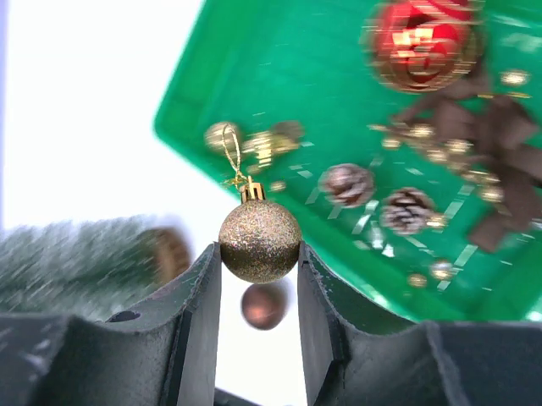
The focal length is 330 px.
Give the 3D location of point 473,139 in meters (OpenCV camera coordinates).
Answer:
(0.151, -0.050, 0.245)

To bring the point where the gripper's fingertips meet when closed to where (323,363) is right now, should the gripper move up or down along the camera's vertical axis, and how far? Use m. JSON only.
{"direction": "down", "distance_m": 0.019}

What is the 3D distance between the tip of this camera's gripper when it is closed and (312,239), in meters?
0.129

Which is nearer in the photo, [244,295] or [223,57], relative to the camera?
[244,295]

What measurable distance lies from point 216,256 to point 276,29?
30.7 centimetres

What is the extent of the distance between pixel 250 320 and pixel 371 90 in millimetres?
244

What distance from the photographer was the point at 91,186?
510 millimetres

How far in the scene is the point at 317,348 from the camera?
0.297 feet

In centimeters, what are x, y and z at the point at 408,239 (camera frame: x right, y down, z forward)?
(11.8, 2.9, 28.5)

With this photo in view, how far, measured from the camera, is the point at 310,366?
10.4 centimetres

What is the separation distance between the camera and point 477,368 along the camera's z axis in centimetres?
3.1

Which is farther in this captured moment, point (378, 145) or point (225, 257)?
point (378, 145)

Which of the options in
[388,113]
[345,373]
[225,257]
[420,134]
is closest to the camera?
[345,373]

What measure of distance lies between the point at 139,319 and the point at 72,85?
1.954 ft

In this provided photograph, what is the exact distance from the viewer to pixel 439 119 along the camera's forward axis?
264 millimetres

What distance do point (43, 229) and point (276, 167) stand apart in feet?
1.546

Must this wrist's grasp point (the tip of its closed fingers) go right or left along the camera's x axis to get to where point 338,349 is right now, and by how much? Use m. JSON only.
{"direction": "right", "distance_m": 0.017}

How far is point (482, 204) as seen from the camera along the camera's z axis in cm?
25.8

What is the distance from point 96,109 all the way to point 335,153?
39.2cm

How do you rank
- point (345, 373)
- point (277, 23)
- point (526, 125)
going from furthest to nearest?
point (277, 23)
point (526, 125)
point (345, 373)

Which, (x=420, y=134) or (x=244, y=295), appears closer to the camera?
(x=420, y=134)

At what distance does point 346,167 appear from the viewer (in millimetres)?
280

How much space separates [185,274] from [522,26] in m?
0.301

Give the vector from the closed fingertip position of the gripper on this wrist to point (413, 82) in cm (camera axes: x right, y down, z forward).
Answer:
(10.6, -10.8, 8.6)

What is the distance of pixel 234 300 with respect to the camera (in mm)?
377

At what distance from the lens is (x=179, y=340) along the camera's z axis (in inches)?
2.63

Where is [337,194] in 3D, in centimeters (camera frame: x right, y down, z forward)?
(5.7, -1.0, 28.4)
